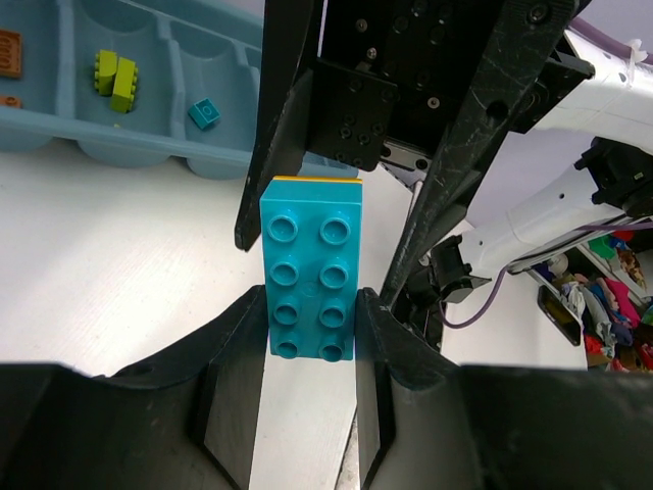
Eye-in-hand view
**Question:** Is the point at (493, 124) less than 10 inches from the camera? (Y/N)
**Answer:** Y

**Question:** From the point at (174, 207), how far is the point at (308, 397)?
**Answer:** roughly 11.5 inches

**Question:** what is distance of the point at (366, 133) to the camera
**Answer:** roughly 7.5 inches

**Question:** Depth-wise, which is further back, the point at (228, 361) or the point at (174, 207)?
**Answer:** the point at (174, 207)

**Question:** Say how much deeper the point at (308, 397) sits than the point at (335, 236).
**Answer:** roughly 14.8 inches

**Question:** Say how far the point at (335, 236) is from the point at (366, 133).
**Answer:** roughly 3.5 inches

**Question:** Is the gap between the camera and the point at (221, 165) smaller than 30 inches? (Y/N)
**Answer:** Y

